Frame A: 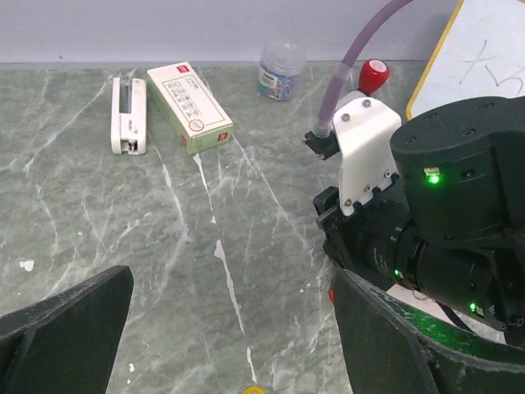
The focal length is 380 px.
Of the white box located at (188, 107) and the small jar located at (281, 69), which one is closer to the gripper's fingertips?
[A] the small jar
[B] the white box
[B]
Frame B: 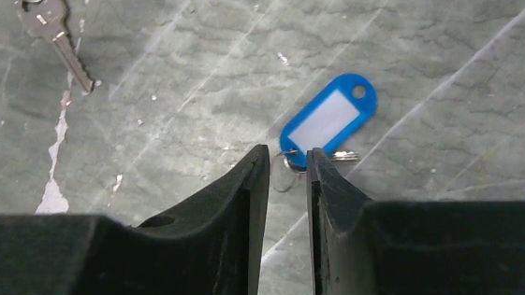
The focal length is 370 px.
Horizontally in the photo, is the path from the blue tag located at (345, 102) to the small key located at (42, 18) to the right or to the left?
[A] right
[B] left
[B]
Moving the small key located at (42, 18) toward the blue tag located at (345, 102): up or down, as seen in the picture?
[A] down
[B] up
[A]
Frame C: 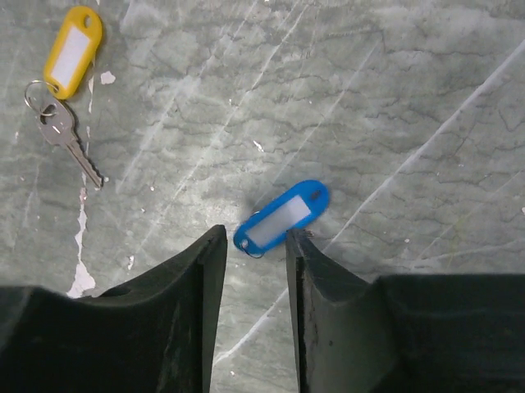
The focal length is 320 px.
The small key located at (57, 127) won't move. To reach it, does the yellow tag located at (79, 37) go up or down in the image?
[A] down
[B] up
[A]
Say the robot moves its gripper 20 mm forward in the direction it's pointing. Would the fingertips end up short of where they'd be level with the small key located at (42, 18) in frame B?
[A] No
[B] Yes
[B]
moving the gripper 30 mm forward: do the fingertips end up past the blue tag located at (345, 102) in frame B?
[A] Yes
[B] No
[A]
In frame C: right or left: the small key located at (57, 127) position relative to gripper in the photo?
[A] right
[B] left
[B]
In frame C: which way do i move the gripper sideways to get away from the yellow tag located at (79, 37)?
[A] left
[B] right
[B]
